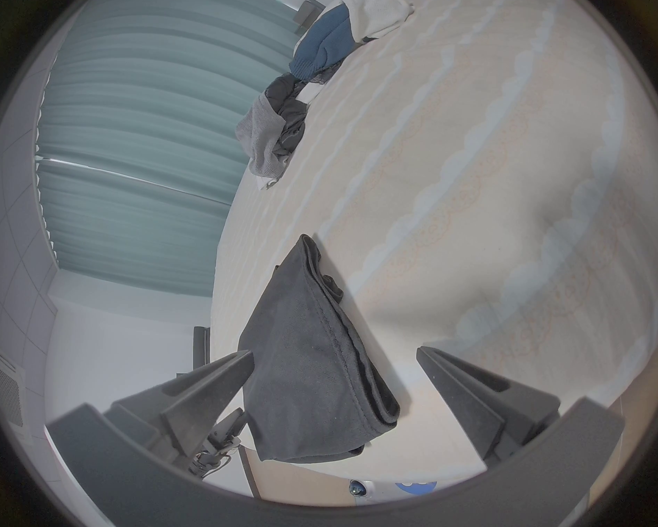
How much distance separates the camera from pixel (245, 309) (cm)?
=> Maybe 38.4cm.
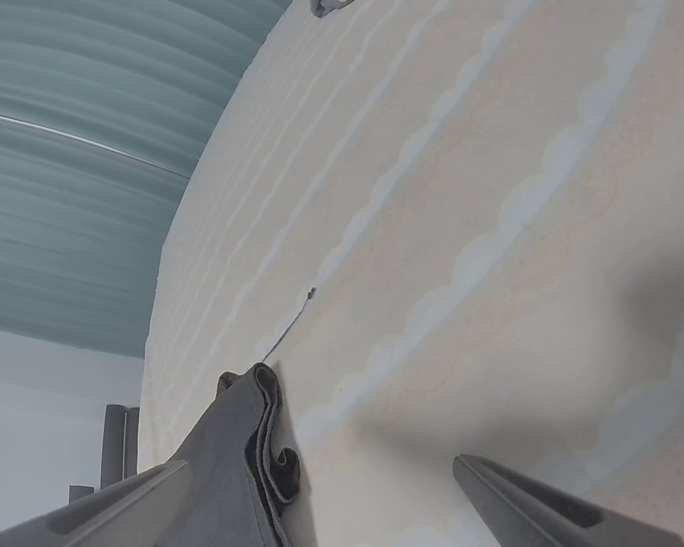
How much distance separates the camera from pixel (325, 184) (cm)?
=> Maybe 21.3cm.
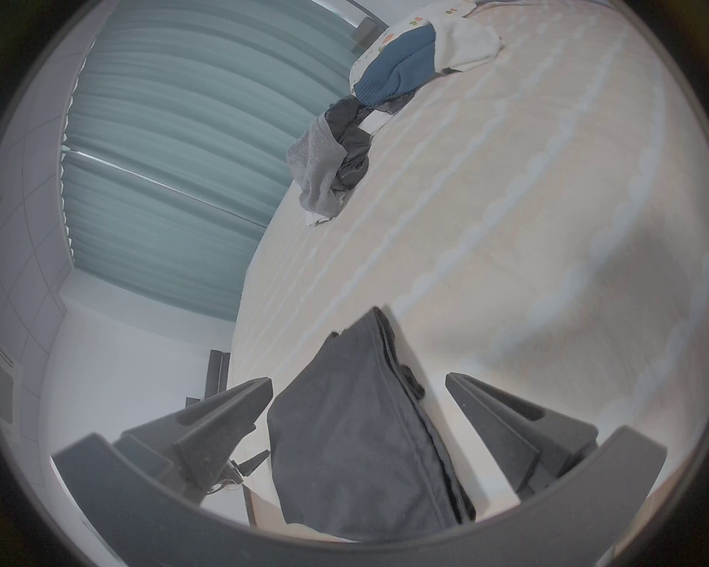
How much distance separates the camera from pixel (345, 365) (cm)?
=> Maybe 18.9cm.
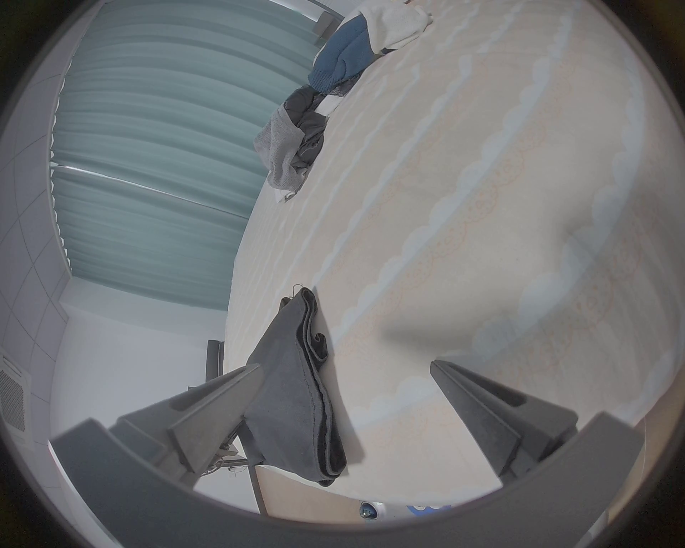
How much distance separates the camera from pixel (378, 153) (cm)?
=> Maybe 17.4cm.
